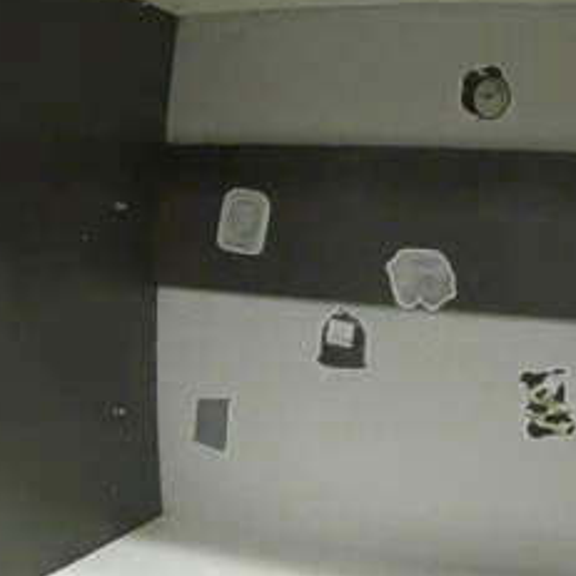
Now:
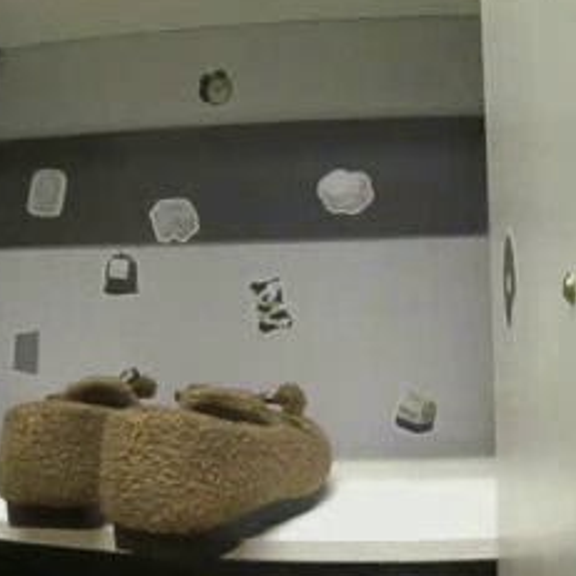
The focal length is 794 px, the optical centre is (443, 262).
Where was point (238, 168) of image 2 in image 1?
[515, 213]
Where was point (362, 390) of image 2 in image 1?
out of view
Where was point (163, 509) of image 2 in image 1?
out of view
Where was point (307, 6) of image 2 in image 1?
out of view
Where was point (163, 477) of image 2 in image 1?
out of view
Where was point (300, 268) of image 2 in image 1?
out of view
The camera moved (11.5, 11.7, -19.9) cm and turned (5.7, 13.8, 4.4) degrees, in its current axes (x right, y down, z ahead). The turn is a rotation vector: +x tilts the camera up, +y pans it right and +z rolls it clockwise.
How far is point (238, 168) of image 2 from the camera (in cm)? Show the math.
Same point in image 1: (515, 213)
Lens distortion: too large to triangulate
Depth: about 73.9 cm
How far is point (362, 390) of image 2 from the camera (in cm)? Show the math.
Same point in image 1: out of view, so can't triangulate
Depth: about 72.7 cm
